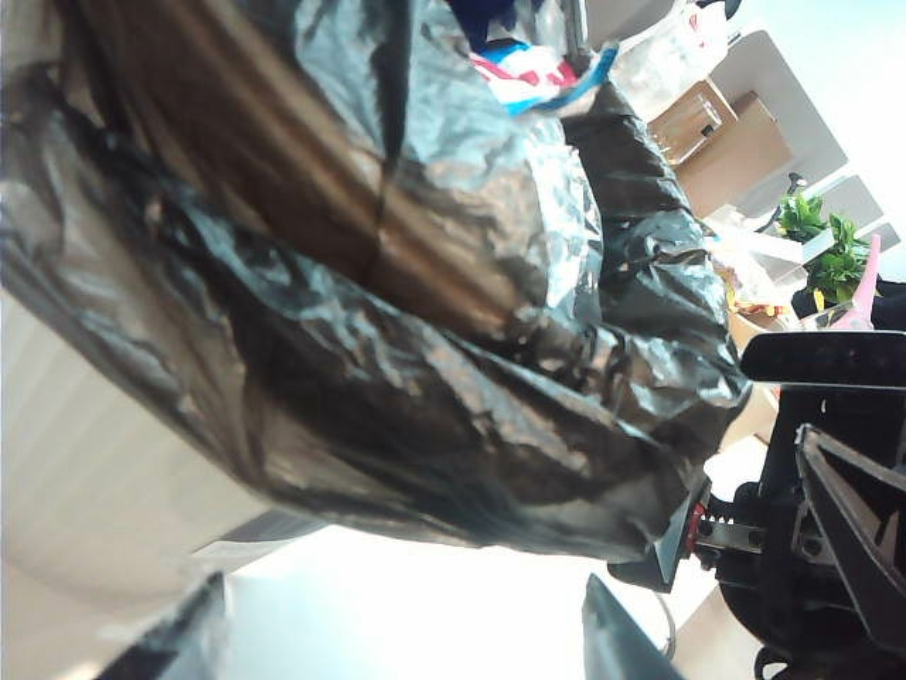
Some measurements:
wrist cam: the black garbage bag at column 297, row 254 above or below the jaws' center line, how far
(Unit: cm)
Up: 4.1 centimetres.
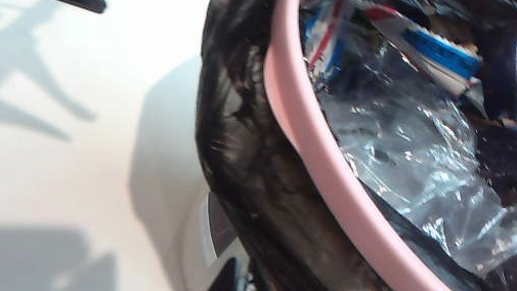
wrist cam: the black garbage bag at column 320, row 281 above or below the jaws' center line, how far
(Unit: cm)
Down: 6.6 centimetres.
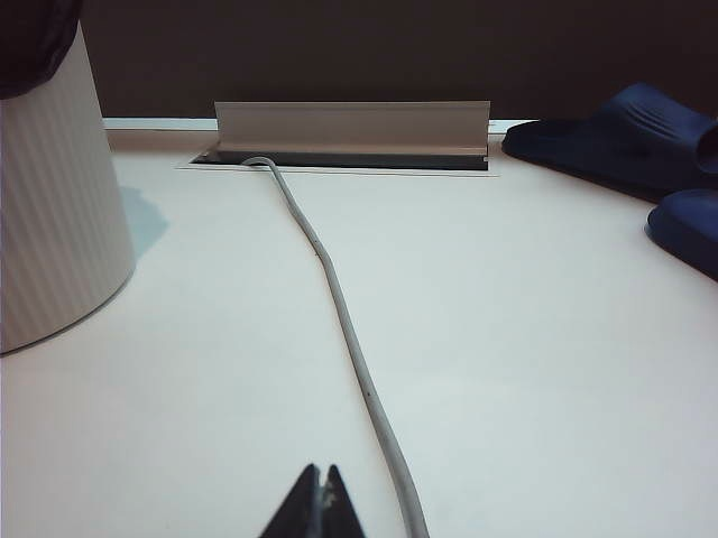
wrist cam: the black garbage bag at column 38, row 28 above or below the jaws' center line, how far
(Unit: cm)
Up: 4.7 centimetres.
